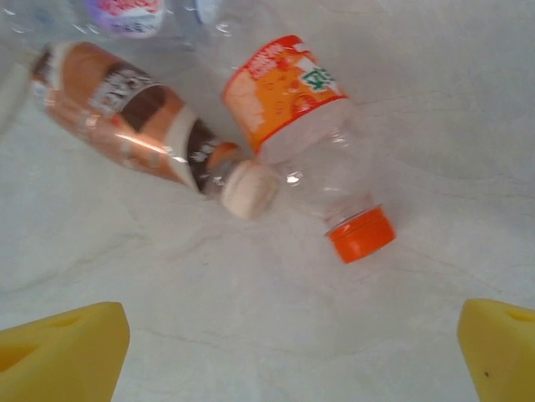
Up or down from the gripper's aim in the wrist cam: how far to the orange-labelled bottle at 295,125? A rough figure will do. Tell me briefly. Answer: 1in up in the tool frame.
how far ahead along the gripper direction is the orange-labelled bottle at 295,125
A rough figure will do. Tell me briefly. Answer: Estimated 4in.
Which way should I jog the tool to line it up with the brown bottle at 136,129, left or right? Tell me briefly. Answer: I'd say left.
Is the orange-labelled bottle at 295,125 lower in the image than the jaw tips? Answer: No.
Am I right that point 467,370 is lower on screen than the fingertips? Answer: Yes.
